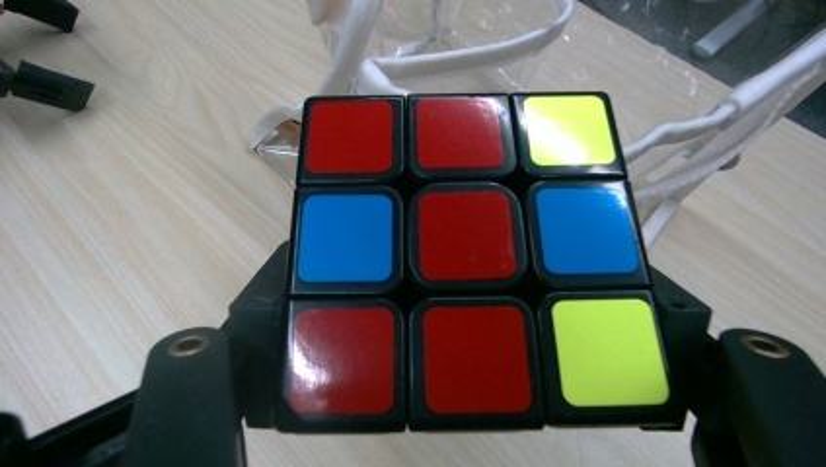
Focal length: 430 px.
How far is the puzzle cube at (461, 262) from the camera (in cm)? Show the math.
Physical span ≈ 5.1 cm
Edges: (289, 264), (645, 260)
Span in the image = sqrt((645 - 289)^2 + (264 - 260)^2) = 356 px
Depth = focal length * physical span / span in the image = 430 * 5.1 / 356 = 6.2 cm
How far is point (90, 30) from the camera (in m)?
0.349
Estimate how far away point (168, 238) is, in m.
0.263
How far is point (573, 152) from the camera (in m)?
0.065
